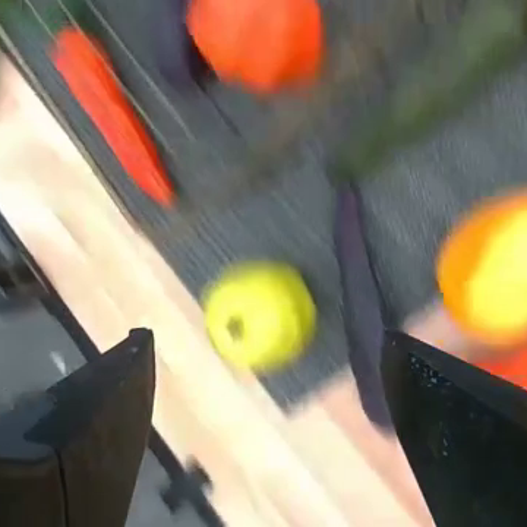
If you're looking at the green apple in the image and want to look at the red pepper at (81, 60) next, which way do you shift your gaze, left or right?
Left

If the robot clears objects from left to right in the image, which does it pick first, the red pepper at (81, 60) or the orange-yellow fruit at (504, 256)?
The red pepper

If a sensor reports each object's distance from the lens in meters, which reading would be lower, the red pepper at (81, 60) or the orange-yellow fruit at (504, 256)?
The orange-yellow fruit

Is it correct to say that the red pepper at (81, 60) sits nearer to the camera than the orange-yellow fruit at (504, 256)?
No

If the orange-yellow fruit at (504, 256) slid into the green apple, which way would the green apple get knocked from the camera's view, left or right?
Left

